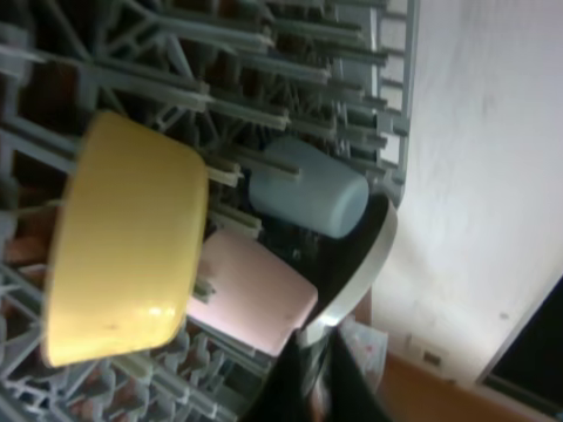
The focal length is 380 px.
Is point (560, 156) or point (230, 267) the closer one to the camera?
point (230, 267)

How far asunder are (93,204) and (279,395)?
109 millimetres

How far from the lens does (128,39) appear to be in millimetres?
217

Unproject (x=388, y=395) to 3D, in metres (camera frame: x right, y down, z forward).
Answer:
(0.371, 0.637, 1.275)

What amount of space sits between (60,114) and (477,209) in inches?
25.25

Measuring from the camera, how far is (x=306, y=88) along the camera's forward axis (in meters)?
0.392

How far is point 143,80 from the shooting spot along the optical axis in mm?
208

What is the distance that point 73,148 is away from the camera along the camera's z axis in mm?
170

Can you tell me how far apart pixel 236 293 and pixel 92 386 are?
136 mm

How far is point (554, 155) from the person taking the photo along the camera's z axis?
0.503 metres

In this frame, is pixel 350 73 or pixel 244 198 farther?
pixel 350 73

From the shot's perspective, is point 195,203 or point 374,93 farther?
point 374,93

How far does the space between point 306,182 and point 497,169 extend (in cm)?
41.7

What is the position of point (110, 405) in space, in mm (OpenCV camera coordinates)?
(-137, 157, 321)

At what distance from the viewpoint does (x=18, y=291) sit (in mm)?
209

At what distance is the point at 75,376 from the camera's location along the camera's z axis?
0.901 ft

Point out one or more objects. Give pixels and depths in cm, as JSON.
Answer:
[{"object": "light-blue cup", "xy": [307, 189], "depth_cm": 30.4}]

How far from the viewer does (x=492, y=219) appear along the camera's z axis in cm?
64.7
